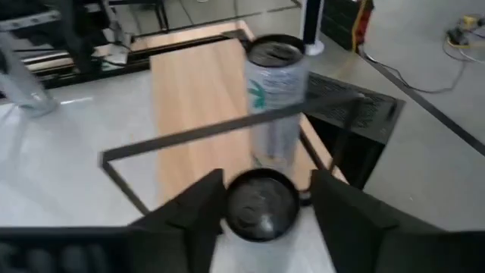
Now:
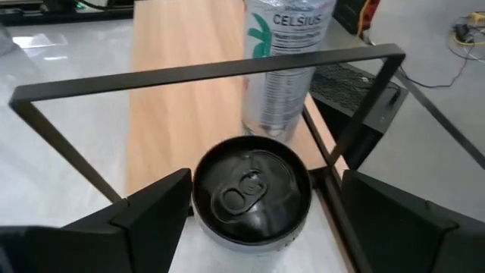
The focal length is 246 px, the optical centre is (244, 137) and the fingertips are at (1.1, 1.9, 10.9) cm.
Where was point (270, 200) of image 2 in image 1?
[273, 212]
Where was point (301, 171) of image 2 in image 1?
[294, 191]
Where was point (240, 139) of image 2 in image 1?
[250, 172]
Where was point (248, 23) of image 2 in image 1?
[247, 84]
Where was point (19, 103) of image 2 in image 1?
[104, 163]
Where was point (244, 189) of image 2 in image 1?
[255, 206]
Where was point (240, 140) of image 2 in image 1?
[250, 173]
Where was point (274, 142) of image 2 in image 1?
[275, 172]
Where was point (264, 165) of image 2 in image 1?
[269, 189]
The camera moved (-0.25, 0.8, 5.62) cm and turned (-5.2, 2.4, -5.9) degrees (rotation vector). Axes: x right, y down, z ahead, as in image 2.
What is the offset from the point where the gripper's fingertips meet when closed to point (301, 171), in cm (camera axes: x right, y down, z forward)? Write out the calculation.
In image 1: (294, 191)
Lens distortion: small
Corrected for the turn = (294, 191) rotated by (5.2, -2.4, 5.9) degrees = (278, 172)
Parallax in x = 278 - 301 = -23 px
Pixels from centre = 278 - 244 = 34 px
Depth = (focal length * move right - pixels from centre * move ahead) / parallax = (246 * (-0.25) - 34 * 5.62) / (-23) = (-61.5 - 191.08) / (-23) = -252.58 / (-23) = 11.0 cm
Right of the camera = (x - centre x) * depth / focal length = (301 - 244) * 11.0 / 246 = 2.5 cm
Down from the camera = (y - centre y) * depth / focal length = (171 - 137) * 11.0 / 246 = 1.5 cm
Offset = (right, down, depth) - fingertips = (2.5, 1.5, 11.0) - (1.1, 1.9, 10.9) = (1.4, -0.4, 0.1) cm
Between the fingers? yes
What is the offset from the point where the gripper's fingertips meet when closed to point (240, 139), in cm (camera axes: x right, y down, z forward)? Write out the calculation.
In image 1: (250, 172)
Lens distortion: small
Corrected for the turn = (250, 172) rotated by (5.2, -2.4, 5.9) degrees = (237, 149)
Parallax in y = 149 - 139 = 10 px
Pixels from centre = 149 - 137 = 12 px
Depth = (focal length * move down - pixels from centre * move ahead) / parallax = (246 * 0.8 - 12 * 5.62) / 10 = (196.8 - 67.44) / 10 = 129.36 / 10 = 12.9 cm
Right of the camera = (x - centre x) * depth / focal length = (240 - 244) * 12.9 / 246 = -0.2 cm
Down from the camera = (y - centre y) * depth / focal length = (139 - 137) * 12.9 / 246 = 0.1 cm
Offset = (right, down, depth) - fingertips = (-0.2, 0.1, 12.9) - (1.1, 1.9, 10.9) = (-1.3, -1.8, 2.0) cm
Between the fingers? no
